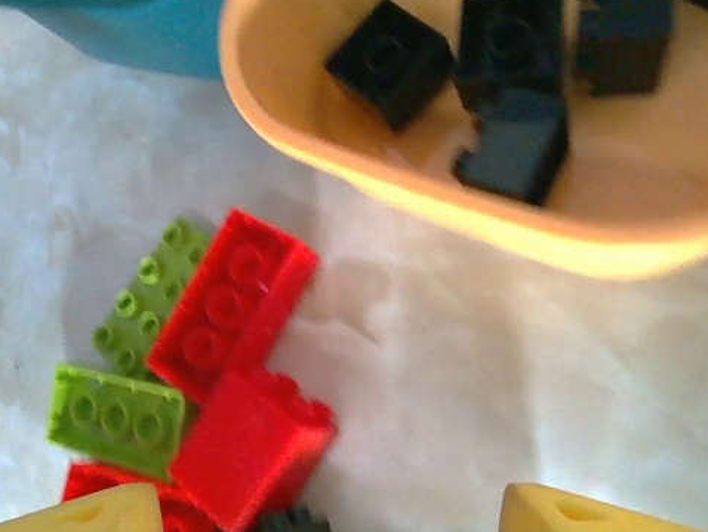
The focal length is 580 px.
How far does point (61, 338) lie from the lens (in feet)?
0.814

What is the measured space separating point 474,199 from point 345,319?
8.7 cm

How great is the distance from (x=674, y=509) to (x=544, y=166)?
9.9 centimetres

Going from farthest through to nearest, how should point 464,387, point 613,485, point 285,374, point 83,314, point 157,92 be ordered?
point 157,92 → point 83,314 → point 285,374 → point 464,387 → point 613,485

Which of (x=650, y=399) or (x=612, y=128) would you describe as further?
(x=612, y=128)

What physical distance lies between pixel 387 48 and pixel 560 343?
11.2cm

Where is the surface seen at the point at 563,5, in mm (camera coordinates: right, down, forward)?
(63, -78, 180)

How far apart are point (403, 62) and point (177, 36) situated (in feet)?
0.272

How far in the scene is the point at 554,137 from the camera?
0.536ft

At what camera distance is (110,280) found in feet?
0.812

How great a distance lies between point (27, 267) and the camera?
0.267 m

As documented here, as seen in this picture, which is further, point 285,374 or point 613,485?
point 285,374

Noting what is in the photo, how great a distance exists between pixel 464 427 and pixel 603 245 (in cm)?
8.4

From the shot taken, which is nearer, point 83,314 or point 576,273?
point 576,273

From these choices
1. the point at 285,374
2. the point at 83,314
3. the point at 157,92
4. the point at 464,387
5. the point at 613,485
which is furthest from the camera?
the point at 157,92

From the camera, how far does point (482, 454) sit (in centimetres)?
17.7

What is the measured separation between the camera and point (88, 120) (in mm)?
280

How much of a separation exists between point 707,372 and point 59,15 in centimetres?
24.5

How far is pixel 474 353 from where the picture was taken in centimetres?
18.7

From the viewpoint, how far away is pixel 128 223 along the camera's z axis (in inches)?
9.96

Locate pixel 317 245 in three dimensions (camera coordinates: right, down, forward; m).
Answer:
(-0.014, -0.008, 0.217)

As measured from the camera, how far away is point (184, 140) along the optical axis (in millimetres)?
255

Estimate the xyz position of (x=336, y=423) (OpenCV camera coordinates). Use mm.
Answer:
(-6, 53, 194)
